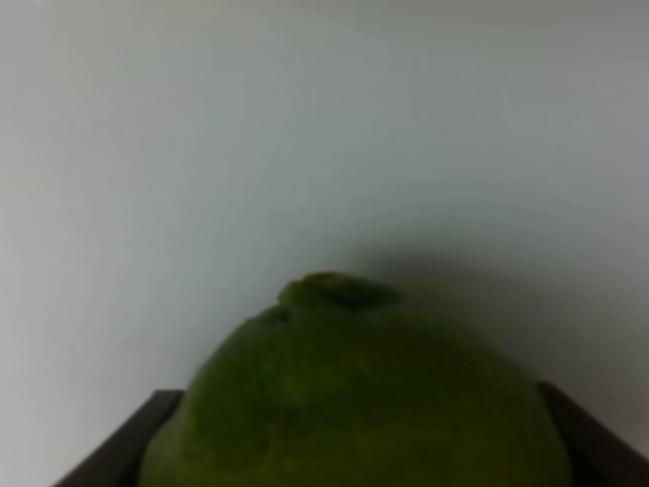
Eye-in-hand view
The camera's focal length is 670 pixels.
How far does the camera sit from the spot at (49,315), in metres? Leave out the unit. 0.133
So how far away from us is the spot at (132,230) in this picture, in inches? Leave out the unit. 5.2
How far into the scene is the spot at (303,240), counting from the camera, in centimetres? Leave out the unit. 13.1
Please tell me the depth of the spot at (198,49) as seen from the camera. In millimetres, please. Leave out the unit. 129
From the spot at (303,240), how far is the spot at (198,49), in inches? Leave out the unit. 1.6
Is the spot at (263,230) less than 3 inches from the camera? No
